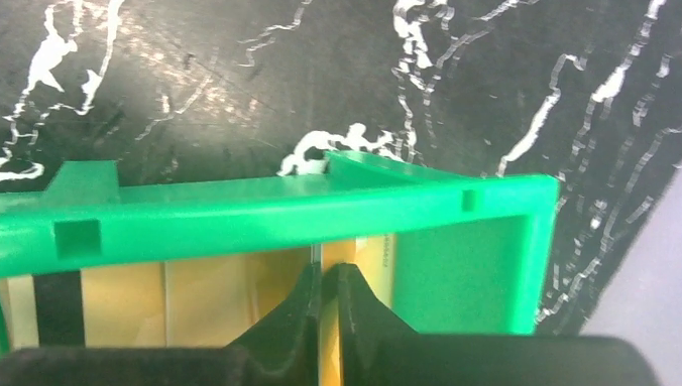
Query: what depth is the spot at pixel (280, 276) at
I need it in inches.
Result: 6.9 in.
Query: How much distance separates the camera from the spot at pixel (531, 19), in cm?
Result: Somewhere near 21.8 cm.
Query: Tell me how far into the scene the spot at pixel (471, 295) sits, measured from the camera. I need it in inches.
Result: Approximately 6.2 in.
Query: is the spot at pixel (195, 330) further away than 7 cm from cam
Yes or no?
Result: yes
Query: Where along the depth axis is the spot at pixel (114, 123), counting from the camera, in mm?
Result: That's 143 mm.
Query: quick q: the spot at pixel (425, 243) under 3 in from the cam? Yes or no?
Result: no
